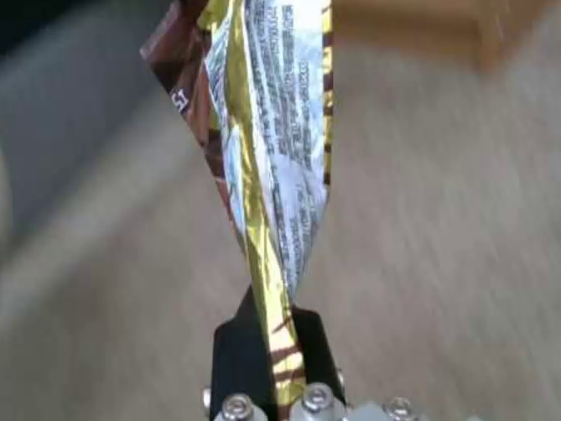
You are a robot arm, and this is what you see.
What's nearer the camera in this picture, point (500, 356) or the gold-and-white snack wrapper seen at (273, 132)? gold-and-white snack wrapper seen at (273, 132)
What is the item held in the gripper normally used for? packaging a product, such as a snack
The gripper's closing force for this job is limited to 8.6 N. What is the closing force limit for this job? 8.6 N
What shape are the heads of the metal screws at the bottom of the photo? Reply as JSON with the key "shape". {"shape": "round"}
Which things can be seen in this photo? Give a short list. crumpled wrapper, black gripper, metal screws, blurry floor, brown object
